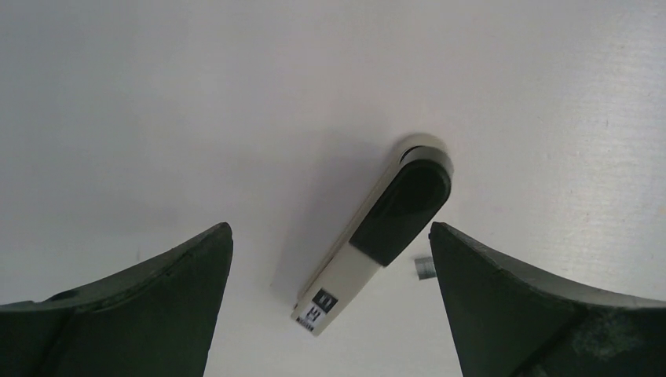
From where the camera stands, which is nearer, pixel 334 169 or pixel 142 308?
pixel 142 308

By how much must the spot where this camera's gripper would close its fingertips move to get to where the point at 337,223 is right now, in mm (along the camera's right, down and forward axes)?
(3, 6, 94)

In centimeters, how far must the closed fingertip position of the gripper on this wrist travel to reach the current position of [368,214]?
3.5

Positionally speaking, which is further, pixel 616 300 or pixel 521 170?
pixel 521 170

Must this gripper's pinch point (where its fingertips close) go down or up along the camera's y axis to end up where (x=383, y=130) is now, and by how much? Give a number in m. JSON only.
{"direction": "up", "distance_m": 0.058}

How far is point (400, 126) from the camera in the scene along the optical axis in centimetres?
22.3

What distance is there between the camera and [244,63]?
231mm

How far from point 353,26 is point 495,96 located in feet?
0.328

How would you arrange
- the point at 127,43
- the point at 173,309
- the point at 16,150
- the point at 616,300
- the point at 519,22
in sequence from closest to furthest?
the point at 616,300
the point at 173,309
the point at 519,22
the point at 127,43
the point at 16,150

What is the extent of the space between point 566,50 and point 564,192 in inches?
3.39

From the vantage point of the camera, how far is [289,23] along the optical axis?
0.221 metres

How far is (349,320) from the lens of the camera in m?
0.257

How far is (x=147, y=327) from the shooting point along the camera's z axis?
3.21 inches

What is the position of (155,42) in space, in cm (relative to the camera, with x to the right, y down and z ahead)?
(-12.8, -10.6, 23.8)

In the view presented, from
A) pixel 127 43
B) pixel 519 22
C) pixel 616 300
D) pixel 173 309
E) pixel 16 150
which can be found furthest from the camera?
pixel 16 150

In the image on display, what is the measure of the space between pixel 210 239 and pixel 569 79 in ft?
0.723

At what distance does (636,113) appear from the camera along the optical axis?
20.1cm

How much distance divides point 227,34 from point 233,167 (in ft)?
0.298

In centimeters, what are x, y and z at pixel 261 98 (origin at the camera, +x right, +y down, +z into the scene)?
(-5.2, -6.4, 23.4)

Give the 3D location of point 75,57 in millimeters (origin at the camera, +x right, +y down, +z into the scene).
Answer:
(-194, -100, 250)

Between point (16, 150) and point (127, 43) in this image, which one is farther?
point (16, 150)

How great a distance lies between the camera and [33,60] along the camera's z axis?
0.837ft

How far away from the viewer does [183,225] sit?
26.3 centimetres

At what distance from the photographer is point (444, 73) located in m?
0.213

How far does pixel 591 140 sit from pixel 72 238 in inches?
15.46

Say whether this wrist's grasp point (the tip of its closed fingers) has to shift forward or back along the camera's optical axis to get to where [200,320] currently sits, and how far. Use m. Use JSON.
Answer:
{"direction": "back", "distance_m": 0.036}

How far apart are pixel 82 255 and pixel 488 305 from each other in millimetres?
319
